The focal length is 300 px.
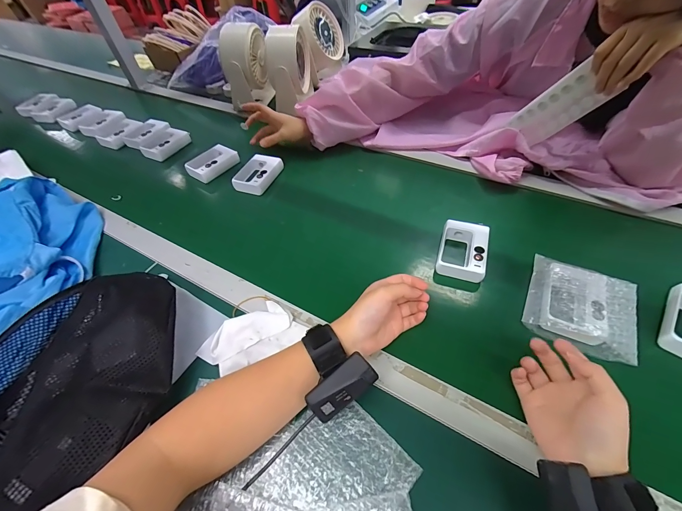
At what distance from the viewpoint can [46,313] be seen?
1.101 ft

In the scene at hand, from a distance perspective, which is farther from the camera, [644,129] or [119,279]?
[644,129]

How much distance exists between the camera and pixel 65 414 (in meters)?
0.296

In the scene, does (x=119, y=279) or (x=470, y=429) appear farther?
(x=119, y=279)

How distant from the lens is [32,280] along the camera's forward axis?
16.52 inches

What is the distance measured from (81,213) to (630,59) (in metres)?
0.872

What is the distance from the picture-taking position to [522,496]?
0.280 m

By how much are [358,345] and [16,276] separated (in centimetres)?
46.6

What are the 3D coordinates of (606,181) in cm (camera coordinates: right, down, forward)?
(44.5, -12.5, 51.1)

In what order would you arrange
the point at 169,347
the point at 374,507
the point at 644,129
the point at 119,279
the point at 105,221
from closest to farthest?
the point at 374,507, the point at 169,347, the point at 119,279, the point at 644,129, the point at 105,221

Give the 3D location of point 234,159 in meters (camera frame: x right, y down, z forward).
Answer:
(-0.228, -0.206, 0.650)

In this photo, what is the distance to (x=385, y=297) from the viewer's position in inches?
13.35

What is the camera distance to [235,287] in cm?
45.0

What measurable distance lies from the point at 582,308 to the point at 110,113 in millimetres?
1049

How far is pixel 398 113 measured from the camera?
0.686m

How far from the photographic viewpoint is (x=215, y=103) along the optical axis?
35.74 inches

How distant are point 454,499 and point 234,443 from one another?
0.721ft

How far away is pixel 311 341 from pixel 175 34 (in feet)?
3.463

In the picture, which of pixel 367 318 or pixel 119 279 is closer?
pixel 367 318

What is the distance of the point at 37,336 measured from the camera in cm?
33.6

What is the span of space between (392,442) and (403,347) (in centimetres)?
12.8

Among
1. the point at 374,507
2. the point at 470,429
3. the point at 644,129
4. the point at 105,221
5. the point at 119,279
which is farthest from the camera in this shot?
the point at 105,221

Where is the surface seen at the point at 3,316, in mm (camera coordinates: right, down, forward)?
(-404, 73, 364)
